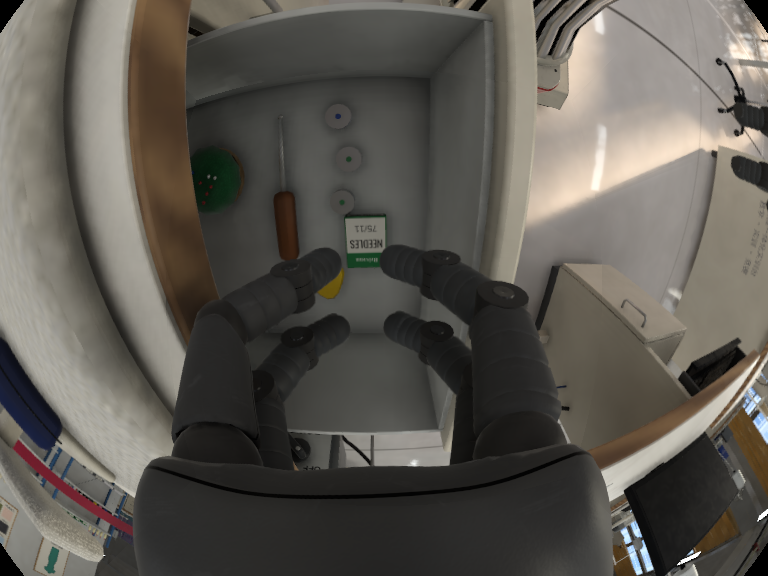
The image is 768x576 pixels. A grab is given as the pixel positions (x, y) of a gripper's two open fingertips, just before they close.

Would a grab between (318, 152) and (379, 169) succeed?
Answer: Yes

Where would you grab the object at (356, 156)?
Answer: [[339, 139], [359, 178]]

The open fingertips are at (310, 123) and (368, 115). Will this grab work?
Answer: Yes

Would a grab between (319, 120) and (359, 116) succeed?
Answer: Yes

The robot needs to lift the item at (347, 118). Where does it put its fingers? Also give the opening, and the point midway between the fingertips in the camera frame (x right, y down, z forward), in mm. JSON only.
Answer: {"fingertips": [[312, 119], [366, 115]], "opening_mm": 55, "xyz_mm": [-45, -172, 240]}

